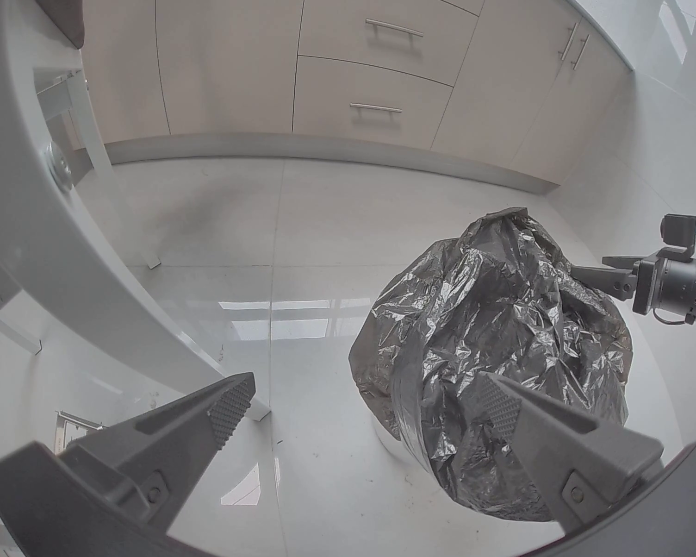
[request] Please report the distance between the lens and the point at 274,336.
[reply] It's about 39.9 cm away.
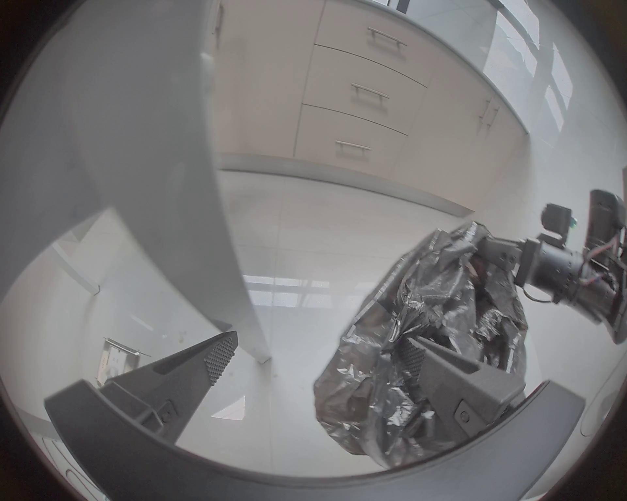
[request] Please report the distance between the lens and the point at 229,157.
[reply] It's about 66.6 cm away.
